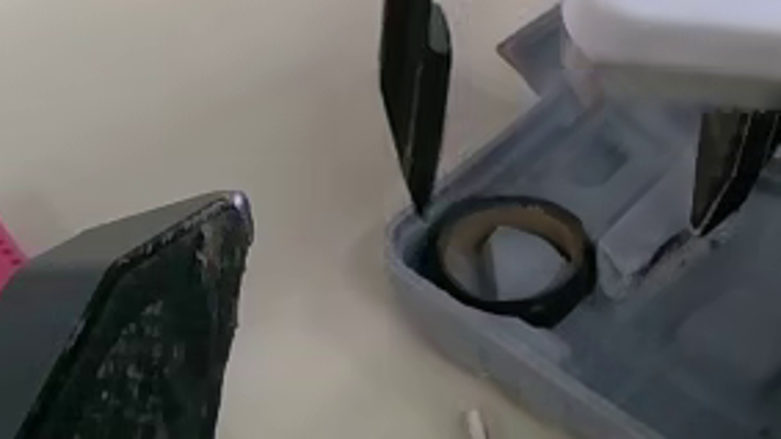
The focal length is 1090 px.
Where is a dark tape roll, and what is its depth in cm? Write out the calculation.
Pixel: (465, 225)
Endpoints: (430, 233), (595, 279)
Size in the image = sqrt((595 - 430)**2 + (279 - 233)**2) = 171 px
Real size ~ 4.5 cm
Distance = focal length * real size / size in the image = 1090 * 4.5 / 171 = 28.7 cm
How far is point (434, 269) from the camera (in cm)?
28.5
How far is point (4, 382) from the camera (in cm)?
6.4
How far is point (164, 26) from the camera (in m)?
0.382
